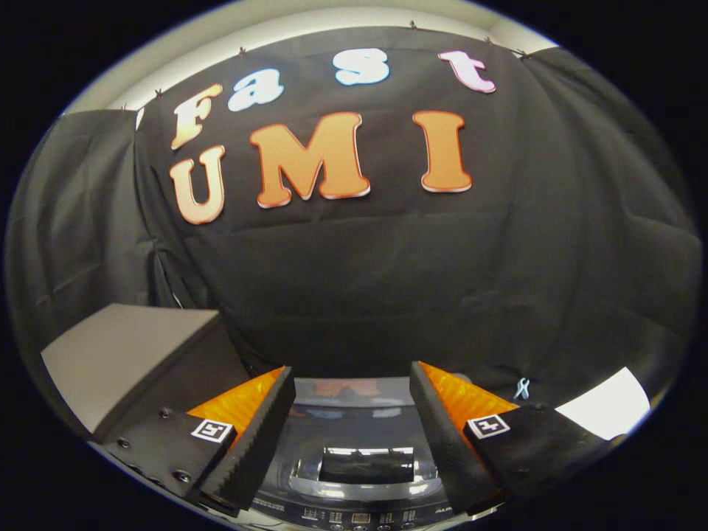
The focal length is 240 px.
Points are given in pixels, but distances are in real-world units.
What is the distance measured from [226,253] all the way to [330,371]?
752 mm

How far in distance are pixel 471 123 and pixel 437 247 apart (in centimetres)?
49.9

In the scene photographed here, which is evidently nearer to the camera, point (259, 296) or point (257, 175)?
point (257, 175)

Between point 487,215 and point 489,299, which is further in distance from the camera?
point 489,299

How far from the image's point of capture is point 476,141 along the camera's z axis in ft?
1.962

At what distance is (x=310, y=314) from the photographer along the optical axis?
0.902 m

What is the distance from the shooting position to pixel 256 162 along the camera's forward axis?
70.9 cm

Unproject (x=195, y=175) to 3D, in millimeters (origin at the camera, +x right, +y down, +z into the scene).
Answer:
(-638, -426, 762)

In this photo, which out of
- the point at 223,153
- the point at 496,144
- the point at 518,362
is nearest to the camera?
the point at 496,144

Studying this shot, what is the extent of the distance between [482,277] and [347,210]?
20.15 inches

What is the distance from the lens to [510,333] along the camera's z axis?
0.785 metres

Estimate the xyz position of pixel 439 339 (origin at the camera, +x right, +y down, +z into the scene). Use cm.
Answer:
(32.6, 32.1, 84.0)

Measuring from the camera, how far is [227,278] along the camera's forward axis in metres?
0.922

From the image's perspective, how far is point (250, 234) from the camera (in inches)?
32.07

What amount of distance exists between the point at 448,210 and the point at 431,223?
0.074 metres

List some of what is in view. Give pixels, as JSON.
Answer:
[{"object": "recessed handle", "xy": [367, 464]}]

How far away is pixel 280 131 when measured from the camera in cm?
66.1

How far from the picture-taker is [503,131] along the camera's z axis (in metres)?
0.569
